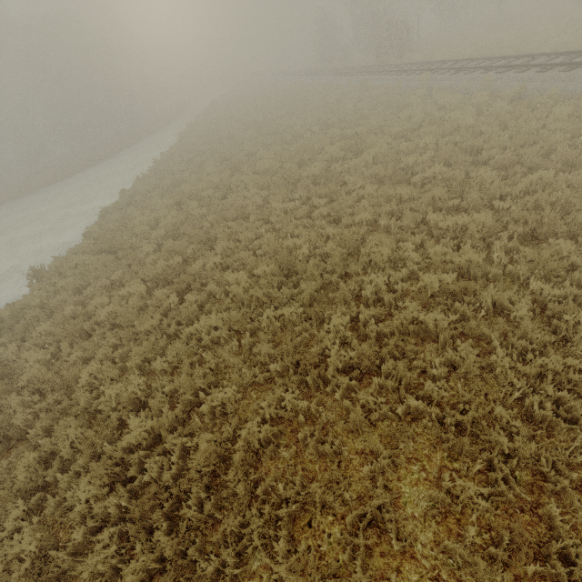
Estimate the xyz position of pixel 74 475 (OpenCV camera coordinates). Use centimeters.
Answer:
(-396, 336, 532)

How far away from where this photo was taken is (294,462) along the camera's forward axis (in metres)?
4.61

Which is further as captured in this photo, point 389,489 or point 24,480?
point 24,480

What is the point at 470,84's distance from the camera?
1470 cm

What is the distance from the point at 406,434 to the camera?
168 inches

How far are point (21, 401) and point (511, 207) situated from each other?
41.5 ft

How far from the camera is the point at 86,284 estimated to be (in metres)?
11.0

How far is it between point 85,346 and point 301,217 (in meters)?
7.35

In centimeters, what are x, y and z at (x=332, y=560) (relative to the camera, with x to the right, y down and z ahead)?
(52, 338, 365)

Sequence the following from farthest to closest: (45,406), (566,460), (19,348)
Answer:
(19,348) → (45,406) → (566,460)

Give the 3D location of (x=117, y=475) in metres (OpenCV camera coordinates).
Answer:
(-3.13, 3.33, 5.27)

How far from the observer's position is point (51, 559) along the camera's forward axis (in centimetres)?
419

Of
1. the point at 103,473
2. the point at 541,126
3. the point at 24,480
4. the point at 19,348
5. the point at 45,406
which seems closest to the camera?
the point at 103,473

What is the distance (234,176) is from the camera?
14.2m

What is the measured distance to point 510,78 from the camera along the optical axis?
1338 cm

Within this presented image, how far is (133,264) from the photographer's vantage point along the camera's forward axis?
10945 millimetres

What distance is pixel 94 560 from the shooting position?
3.85 metres

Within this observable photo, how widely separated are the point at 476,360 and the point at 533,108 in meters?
12.6

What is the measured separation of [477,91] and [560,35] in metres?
8.52

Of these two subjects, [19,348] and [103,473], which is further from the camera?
[19,348]

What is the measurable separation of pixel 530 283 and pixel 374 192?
17.5 ft

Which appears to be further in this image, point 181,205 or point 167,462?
point 181,205
